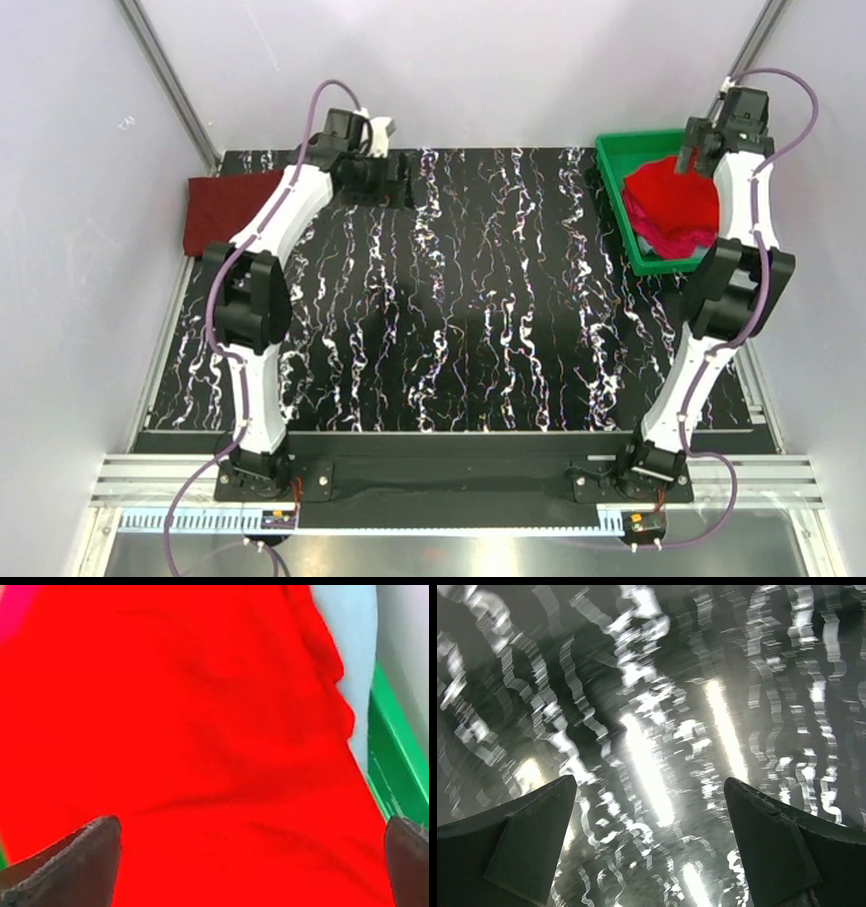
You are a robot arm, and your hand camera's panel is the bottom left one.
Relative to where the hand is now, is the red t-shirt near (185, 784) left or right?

Left.

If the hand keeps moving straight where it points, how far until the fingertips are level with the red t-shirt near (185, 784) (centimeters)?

5.8 centimeters.

